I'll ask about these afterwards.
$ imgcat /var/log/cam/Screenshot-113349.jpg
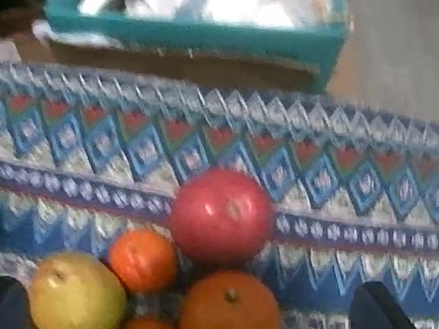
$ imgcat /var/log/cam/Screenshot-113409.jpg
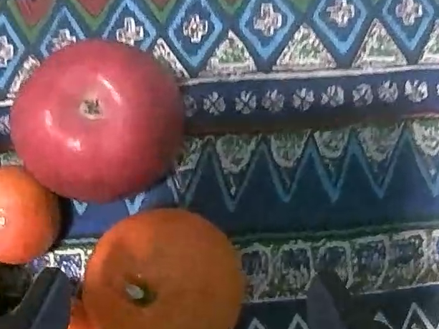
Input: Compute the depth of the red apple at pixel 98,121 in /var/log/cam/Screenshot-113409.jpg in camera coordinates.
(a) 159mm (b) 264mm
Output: (a) 159mm
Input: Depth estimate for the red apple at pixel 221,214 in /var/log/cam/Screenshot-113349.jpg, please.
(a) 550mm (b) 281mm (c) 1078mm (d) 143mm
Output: (b) 281mm
